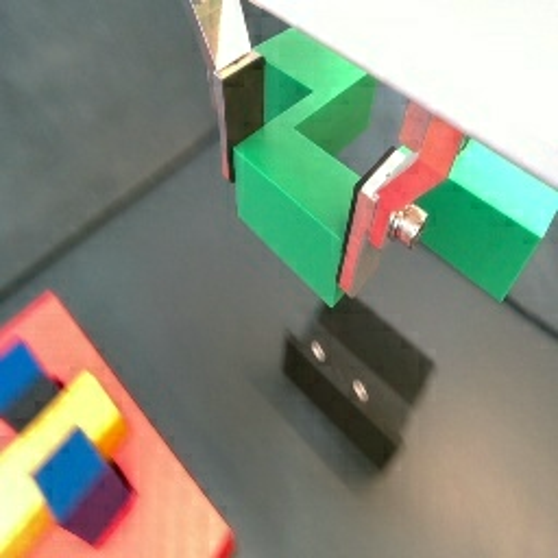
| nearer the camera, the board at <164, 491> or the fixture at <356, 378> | The board |
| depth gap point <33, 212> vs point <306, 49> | 17.6 centimetres |
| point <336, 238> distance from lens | 13.1 centimetres |
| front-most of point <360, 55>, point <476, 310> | Point <360, 55> |
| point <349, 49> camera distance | 7.9 centimetres |
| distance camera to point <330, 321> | 36.6 centimetres |
